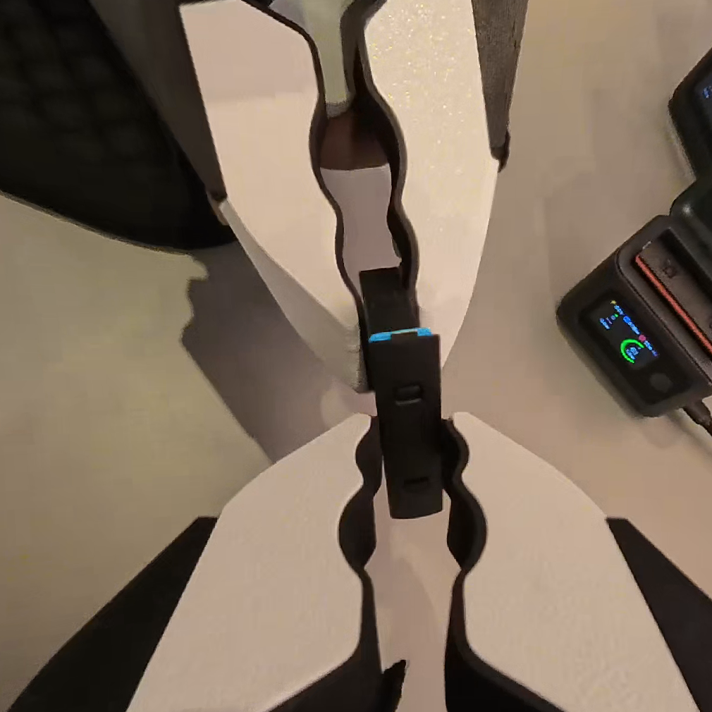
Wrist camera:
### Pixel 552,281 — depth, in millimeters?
287

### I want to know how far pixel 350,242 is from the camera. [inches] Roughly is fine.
11

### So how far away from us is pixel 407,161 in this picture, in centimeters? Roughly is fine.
14

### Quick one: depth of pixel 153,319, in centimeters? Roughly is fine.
24

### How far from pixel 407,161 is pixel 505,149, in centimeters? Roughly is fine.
3

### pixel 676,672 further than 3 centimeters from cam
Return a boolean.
true

